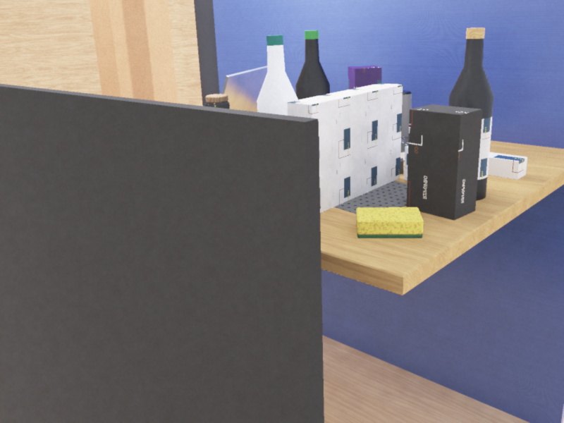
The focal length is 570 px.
Prompt: does the sponge at pixel x=389, y=223 sit further than 20 inches away from the lens
Return a boolean.
Response: true

Prompt: does the box at pixel x=355, y=139 sit further than 70 inches away from the lens
Return a boolean.
Response: false

Prompt: does the point at x=49, y=251 sit further than 60 inches away from the lens
Return a boolean.
Response: false

